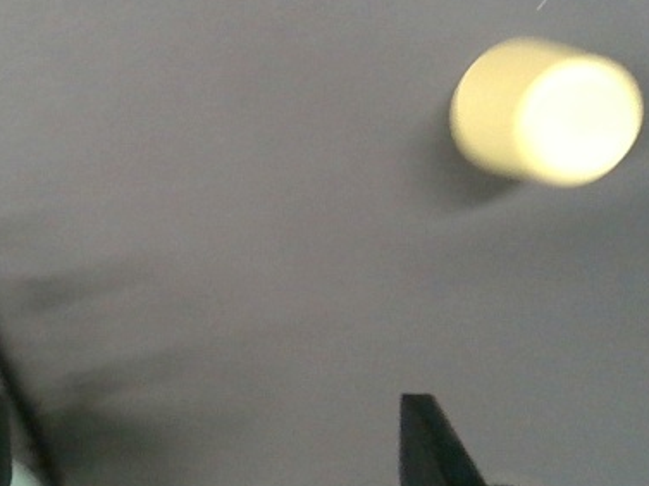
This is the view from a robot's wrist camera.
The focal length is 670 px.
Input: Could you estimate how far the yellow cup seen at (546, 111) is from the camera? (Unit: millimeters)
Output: 306 mm
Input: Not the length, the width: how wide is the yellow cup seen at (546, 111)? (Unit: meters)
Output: 0.067 m
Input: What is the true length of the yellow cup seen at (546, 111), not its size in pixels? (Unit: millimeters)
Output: 98 mm
